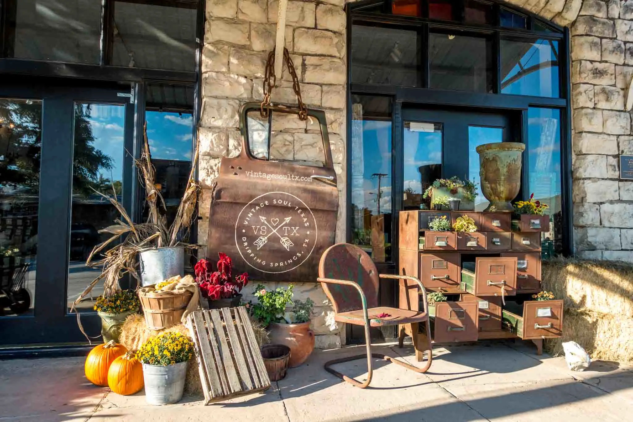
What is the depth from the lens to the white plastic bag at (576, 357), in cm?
327.1
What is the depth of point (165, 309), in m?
2.846
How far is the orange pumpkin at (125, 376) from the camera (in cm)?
271.9
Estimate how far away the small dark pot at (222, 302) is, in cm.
307.8
